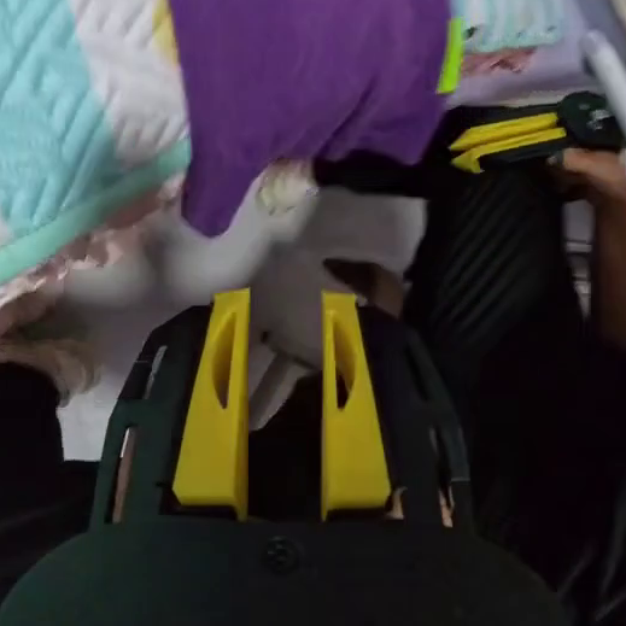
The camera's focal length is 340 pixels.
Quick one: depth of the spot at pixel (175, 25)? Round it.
Approximately 0.12 m.
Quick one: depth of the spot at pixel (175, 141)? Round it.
Approximately 0.16 m.
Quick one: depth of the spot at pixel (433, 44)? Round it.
Approximately 0.24 m.
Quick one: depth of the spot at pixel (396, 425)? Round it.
Approximately 0.08 m.
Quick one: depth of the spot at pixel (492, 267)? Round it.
Approximately 0.33 m.
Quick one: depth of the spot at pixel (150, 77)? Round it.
Approximately 0.13 m.
